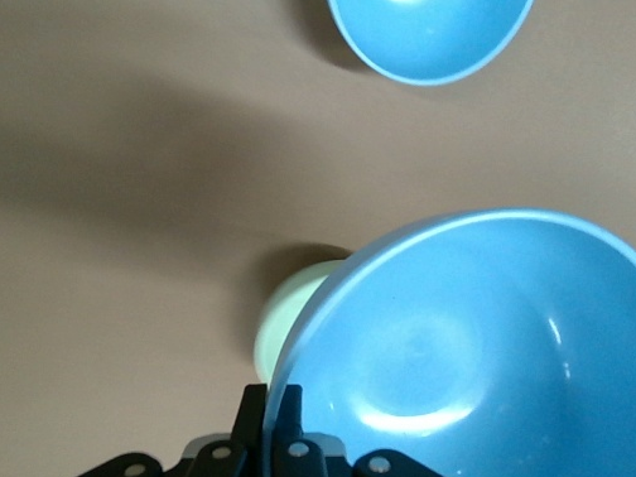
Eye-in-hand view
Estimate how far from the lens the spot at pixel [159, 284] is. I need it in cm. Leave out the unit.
38.3
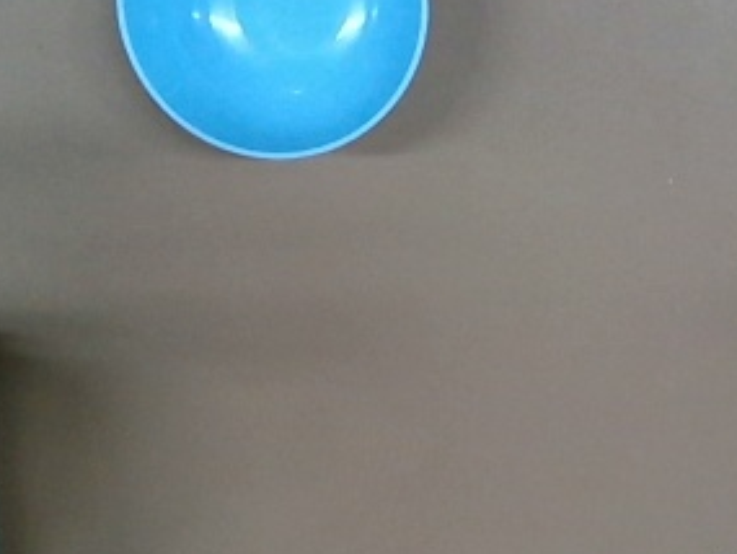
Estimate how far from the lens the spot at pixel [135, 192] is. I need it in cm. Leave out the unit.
52.0
